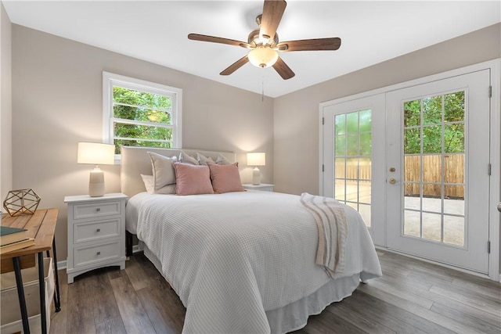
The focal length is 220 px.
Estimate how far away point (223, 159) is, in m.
3.226
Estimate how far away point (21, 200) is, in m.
1.968
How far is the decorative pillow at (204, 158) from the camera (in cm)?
305.5
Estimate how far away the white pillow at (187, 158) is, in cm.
290.6
